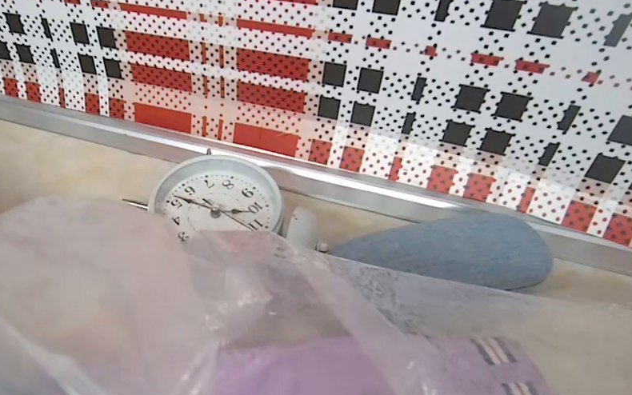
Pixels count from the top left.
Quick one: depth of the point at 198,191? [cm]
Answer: The camera is 43.3 cm from the point at 198,191.
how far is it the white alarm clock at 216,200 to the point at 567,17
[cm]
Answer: Around 26.6 cm, point to point.
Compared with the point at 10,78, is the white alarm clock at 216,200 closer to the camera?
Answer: yes
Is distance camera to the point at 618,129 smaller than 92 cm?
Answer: yes
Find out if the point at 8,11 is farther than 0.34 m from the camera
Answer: yes
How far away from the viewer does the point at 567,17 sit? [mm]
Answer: 444 mm.
